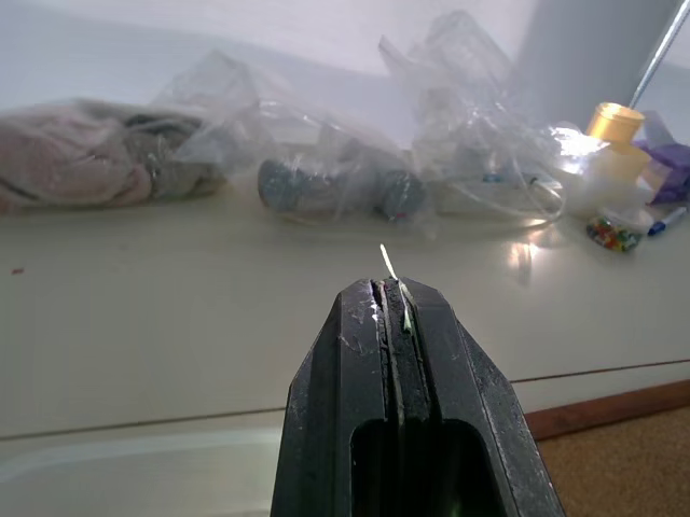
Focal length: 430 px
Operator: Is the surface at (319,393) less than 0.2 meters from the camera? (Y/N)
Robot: Y
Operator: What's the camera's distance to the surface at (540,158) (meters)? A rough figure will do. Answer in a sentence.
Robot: From the lens, the surface at (540,158) is about 0.50 meters away.
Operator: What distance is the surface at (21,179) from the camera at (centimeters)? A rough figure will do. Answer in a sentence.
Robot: The surface at (21,179) is at a depth of 34 centimeters.
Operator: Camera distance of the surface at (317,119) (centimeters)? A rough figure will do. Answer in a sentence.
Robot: The surface at (317,119) is at a depth of 43 centimeters.
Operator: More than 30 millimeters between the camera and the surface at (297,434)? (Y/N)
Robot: Y
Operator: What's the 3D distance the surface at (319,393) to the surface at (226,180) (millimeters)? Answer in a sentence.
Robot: A straight line from the surface at (319,393) to the surface at (226,180) would be 375 millimeters long.
